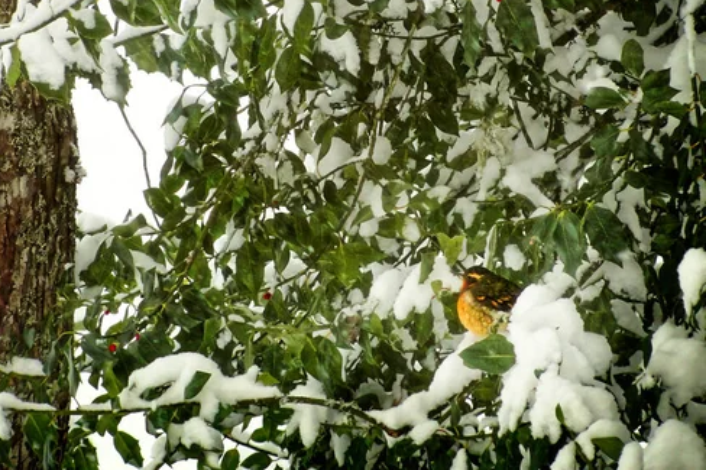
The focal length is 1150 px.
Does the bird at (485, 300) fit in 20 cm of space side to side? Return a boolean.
true
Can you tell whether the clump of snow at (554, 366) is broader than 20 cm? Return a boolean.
false
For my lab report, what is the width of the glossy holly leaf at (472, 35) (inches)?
Roughly 1.1 in.
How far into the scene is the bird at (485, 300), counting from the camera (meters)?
Close to 1.532 m.
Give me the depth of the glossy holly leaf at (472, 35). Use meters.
Roughly 1.409 m from the viewpoint.
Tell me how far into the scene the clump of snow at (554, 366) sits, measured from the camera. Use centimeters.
Around 121.0 cm.
